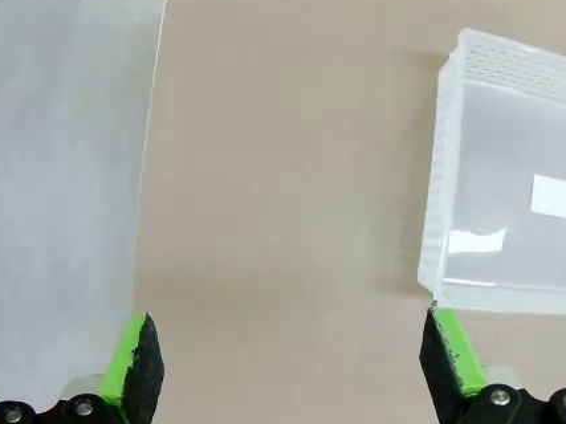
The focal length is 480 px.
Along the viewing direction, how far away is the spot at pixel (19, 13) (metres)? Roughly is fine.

Its depth is about 1.21 m.

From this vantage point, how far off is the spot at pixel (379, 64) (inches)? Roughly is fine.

Roughly 16 in.

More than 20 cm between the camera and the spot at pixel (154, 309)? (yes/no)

yes

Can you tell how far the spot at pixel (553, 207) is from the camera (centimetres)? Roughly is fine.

That's 41 cm.

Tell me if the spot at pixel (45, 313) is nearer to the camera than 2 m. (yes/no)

yes

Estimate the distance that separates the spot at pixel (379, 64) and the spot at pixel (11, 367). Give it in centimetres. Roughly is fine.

About 131 cm, straight-line.

